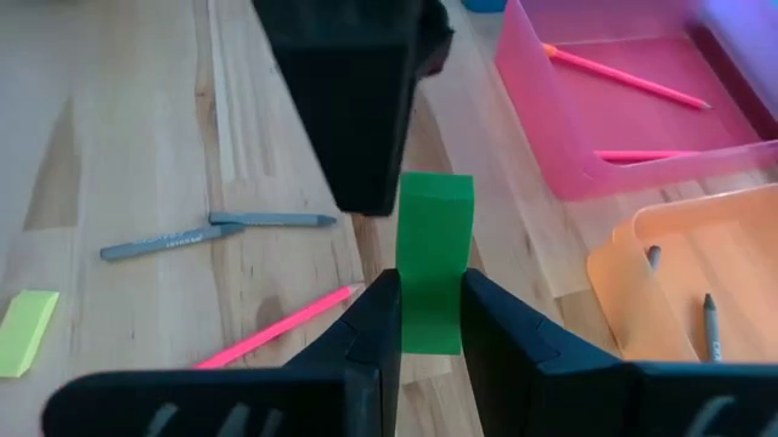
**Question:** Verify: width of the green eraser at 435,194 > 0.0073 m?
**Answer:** Yep.

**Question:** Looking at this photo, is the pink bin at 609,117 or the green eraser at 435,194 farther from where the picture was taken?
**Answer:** The pink bin.

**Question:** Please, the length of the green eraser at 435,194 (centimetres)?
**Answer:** Roughly 4.8 cm.

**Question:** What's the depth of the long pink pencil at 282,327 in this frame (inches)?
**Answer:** Roughly 9.9 in.

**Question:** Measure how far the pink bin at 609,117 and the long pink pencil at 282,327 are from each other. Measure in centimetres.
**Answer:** Roughly 34.3 cm.

